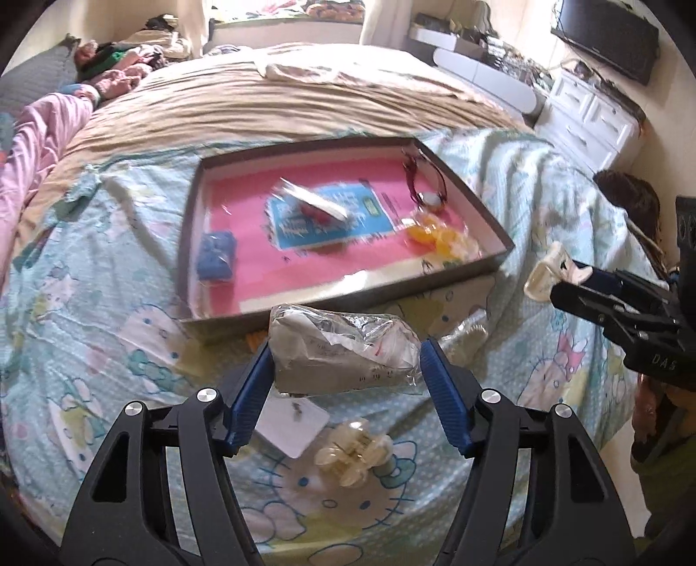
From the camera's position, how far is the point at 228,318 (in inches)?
6.32

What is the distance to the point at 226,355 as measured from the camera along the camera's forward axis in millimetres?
180

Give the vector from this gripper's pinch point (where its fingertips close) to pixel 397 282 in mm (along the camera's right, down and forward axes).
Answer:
(36, -32, 60)

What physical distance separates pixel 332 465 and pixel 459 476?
92 mm

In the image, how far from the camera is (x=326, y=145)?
31.9cm

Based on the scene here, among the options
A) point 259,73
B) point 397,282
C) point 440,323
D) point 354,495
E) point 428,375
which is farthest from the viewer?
point 259,73

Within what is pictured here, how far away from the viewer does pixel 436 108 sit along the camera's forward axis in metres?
0.548

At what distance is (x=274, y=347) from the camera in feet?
0.342

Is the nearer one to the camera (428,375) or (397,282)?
(428,375)

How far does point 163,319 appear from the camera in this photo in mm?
186

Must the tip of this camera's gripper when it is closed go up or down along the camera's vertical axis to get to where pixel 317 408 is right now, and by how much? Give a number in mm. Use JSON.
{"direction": "down", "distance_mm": 50}

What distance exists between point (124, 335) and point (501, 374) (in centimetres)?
32.7

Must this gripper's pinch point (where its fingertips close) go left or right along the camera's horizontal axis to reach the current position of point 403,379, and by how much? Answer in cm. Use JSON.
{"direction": "right", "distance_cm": 2.5}

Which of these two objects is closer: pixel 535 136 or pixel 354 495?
pixel 354 495

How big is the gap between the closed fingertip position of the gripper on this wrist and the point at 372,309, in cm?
8.4

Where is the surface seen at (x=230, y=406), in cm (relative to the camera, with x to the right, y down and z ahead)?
(-3.6, 4.0, 7.0)

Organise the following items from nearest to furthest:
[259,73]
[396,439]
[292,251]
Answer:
[396,439]
[292,251]
[259,73]

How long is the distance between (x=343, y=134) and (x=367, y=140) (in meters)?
0.065

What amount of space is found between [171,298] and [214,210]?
4.50 inches

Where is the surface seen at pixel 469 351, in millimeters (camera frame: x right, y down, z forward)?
(95, 57, 187)

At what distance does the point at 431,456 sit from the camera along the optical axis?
0.149 meters

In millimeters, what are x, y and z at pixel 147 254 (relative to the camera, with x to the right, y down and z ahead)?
(-207, -24, 220)

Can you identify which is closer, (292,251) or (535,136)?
(292,251)

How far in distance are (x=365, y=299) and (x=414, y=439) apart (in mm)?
109

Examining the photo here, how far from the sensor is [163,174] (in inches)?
12.09

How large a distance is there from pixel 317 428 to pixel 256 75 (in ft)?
3.026

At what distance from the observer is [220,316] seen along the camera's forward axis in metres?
0.158
